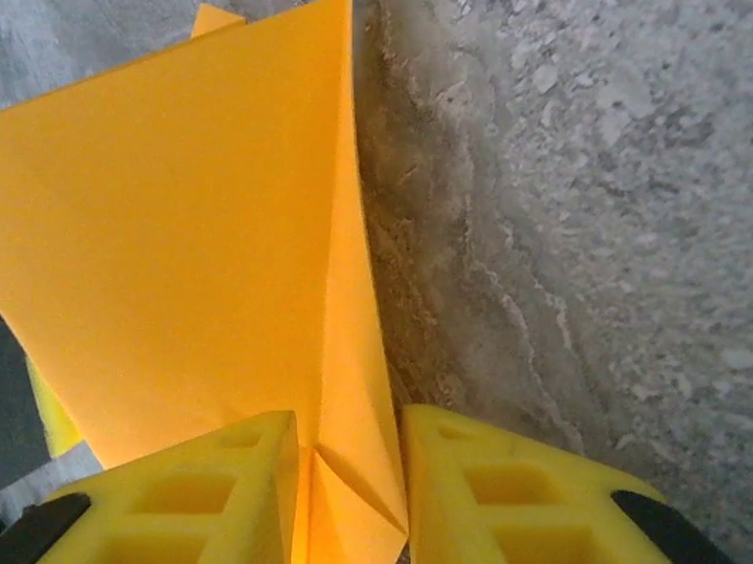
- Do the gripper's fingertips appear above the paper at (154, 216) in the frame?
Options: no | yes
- no
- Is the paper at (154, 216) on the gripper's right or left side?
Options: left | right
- left
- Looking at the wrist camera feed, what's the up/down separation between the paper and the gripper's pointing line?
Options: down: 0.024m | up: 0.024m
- up: 0.024m
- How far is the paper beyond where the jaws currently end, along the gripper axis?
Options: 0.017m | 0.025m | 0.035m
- 0.035m
